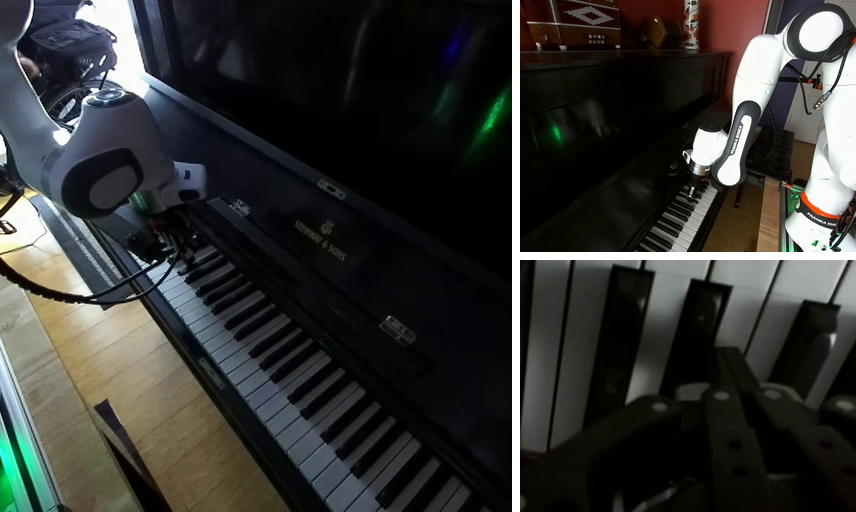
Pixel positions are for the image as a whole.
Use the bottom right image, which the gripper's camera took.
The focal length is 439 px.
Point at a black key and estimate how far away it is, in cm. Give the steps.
Location: (698, 320)
Edges: (675, 335), (713, 345)
Apparent size = sqrt((713 - 675)^2 + (345 - 335)^2) = 39 px
Physical size: about 1.5 cm
Distance from the camera = focal length * physical size / apparent size = 439 * 1.5 / 39 = 16.9 cm
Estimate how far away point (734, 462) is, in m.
0.091
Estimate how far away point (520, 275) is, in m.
0.148
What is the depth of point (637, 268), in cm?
15.2
